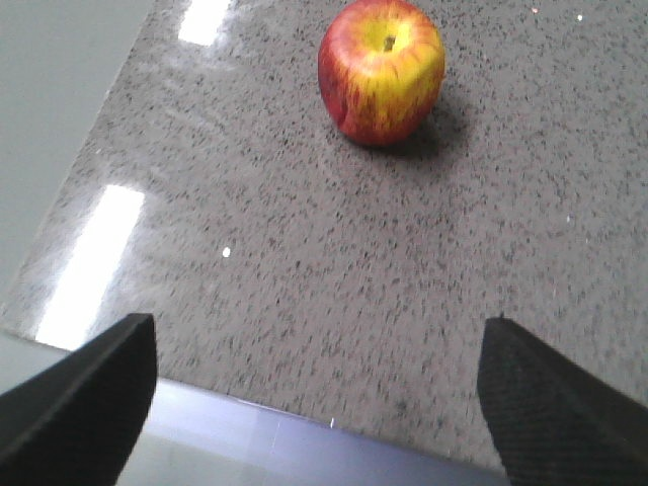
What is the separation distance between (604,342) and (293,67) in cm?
24.7

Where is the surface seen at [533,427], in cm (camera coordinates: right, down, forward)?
(3.7, 3.6, 9.0)

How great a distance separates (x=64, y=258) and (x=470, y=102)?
262 mm

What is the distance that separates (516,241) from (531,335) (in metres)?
0.200

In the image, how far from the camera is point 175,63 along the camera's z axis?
1.077ft

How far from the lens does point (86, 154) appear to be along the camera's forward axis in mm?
301

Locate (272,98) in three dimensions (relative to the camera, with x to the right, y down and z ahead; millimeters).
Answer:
(-32, -81, 321)

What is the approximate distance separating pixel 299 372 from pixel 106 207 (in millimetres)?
144

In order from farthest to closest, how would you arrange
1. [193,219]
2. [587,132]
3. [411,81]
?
[587,132] > [193,219] > [411,81]

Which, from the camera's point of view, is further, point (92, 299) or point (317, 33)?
point (317, 33)

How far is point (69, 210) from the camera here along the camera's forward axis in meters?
0.287

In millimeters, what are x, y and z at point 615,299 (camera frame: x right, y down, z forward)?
(162, 41, 281)

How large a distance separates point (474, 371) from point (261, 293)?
119mm

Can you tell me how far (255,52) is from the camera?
0.335 metres

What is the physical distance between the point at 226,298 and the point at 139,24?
0.200 meters

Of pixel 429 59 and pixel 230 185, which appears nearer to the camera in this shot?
pixel 429 59

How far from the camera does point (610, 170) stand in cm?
31.3

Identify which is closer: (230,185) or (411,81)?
(411,81)

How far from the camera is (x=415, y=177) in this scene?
0.304 metres

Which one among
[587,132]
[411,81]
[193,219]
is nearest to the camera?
[411,81]

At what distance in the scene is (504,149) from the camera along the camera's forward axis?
315 mm

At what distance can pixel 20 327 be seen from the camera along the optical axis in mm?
263

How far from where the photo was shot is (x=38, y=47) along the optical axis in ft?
1.090
